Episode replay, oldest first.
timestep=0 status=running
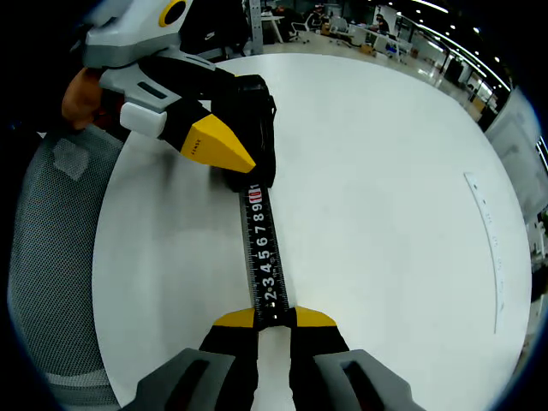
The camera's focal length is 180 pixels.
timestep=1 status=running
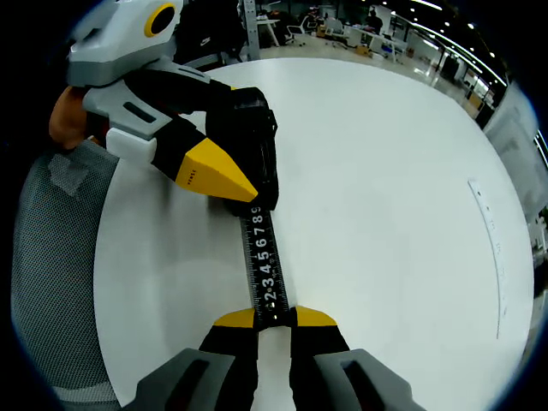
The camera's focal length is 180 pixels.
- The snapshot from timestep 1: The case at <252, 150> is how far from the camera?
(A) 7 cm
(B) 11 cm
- B
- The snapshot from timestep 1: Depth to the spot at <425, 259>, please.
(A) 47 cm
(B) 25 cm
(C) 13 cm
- C
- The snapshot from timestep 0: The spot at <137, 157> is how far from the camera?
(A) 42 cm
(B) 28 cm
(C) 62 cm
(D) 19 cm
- D
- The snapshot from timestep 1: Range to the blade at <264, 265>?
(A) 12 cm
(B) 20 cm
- A
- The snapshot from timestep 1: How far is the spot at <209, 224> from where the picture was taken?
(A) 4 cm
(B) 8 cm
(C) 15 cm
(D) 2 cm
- C
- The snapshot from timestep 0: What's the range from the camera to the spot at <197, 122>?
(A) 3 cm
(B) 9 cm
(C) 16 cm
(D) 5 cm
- B
